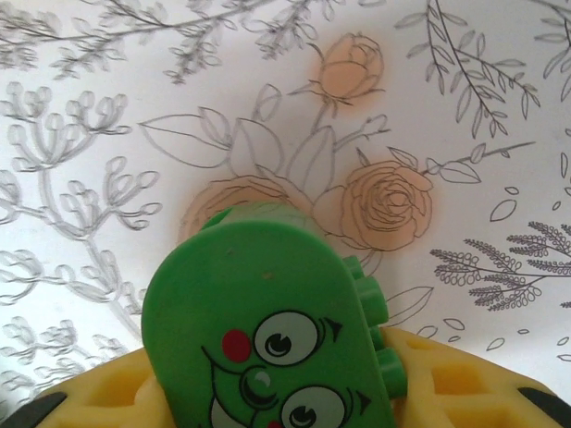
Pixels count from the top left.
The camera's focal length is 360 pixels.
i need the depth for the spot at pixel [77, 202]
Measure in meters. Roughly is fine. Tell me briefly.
I'd say 0.10 m.

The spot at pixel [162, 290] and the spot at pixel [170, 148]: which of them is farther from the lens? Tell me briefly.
The spot at pixel [170, 148] is further away.

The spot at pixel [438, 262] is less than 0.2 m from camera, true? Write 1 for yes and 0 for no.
1

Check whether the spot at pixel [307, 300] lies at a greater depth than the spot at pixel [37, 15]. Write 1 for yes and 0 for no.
0

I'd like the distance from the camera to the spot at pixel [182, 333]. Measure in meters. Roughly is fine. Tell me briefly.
0.06 m.

